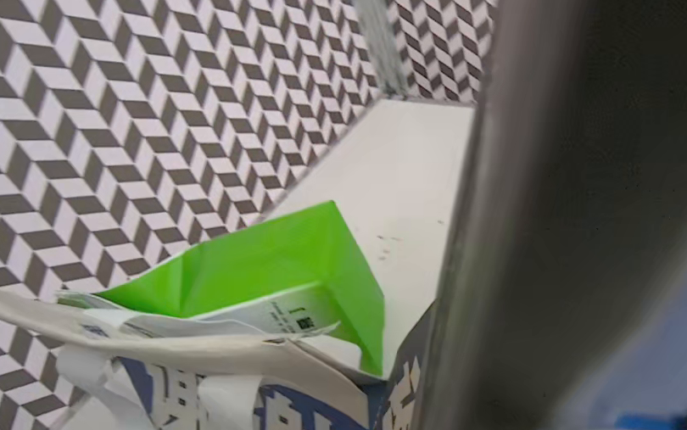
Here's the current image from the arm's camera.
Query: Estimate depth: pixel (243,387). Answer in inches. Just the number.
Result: 10.4
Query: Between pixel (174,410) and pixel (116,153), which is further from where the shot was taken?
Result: pixel (116,153)
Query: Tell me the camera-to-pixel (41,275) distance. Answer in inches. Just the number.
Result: 23.8
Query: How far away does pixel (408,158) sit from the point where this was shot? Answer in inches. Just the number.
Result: 29.6
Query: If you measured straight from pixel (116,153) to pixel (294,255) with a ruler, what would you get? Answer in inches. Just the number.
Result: 10.5
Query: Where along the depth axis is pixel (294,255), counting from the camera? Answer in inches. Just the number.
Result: 18.7
